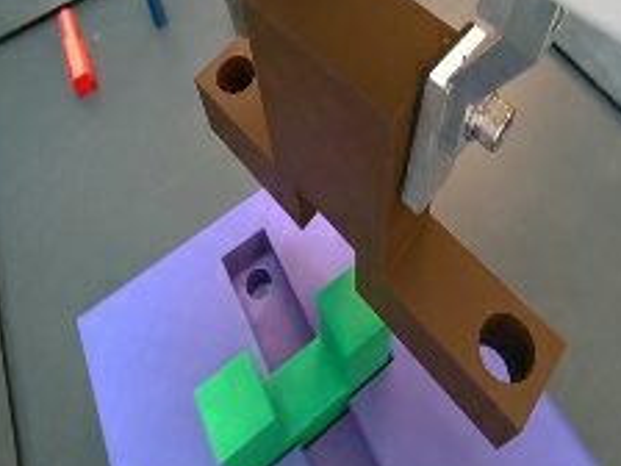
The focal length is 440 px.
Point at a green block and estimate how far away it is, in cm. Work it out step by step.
Position in the image: (245, 431)
Edge pixels: (209, 432), (270, 408)
Size in the image = √((270 - 209)² + (432 - 408)²) = 66 px
Real size ≈ 3.0 cm
Distance from the camera = focal length × real size / size in the image = 440 × 3.0 / 66 = 20.0 cm
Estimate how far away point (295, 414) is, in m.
0.25
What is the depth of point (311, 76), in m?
0.14
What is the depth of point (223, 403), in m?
0.21
